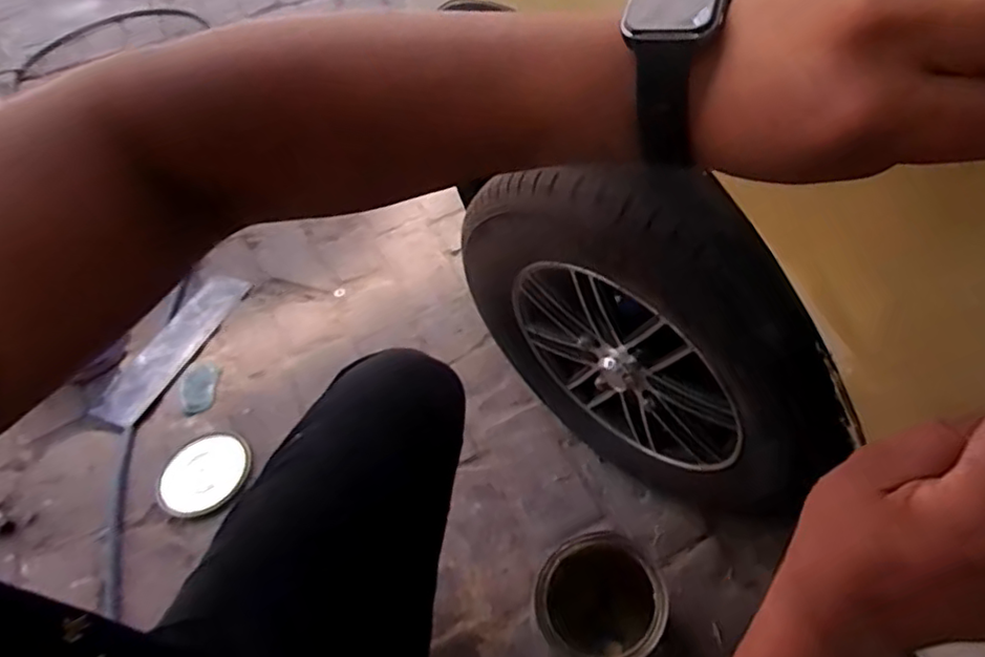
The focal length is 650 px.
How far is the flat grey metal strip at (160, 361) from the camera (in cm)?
125.8
